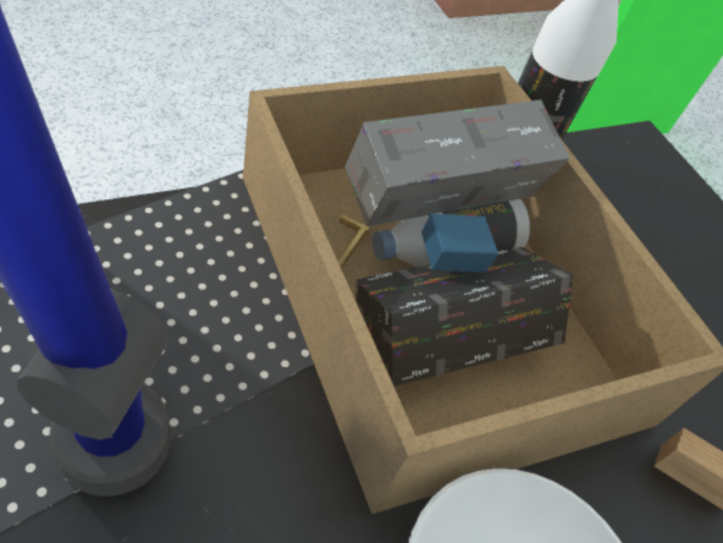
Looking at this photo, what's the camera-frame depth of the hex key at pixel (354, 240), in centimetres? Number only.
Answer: 73.4
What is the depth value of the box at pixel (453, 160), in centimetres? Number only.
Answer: 64.0
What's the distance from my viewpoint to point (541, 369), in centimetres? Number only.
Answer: 68.7
